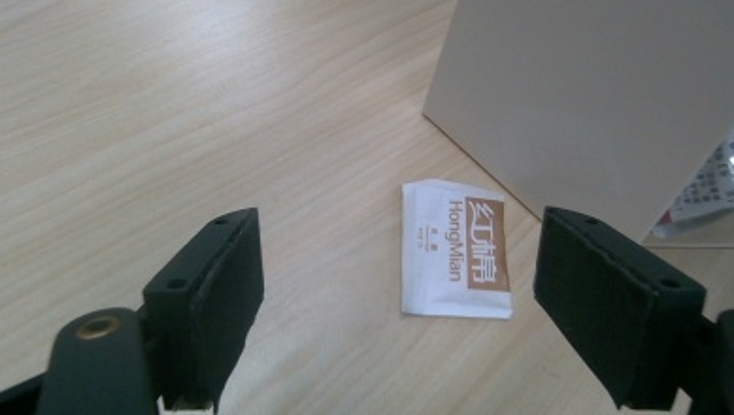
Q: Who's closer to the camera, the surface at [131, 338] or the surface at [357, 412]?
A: The surface at [131, 338].
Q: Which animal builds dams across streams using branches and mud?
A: Beavers build dams across streams.
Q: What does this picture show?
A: A small white and brown HongMian packet lies on a pale wood-grain surface between two black gripper fingers, with a plain greyish panel or box side at the upper right.
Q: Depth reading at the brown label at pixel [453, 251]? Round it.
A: 18 cm.
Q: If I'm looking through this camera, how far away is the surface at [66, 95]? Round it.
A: 21 cm.
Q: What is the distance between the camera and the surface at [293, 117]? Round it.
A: 22 cm.
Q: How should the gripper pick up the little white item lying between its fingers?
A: Gently, by two opposite edges
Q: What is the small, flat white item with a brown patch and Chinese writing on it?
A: A small paper packet
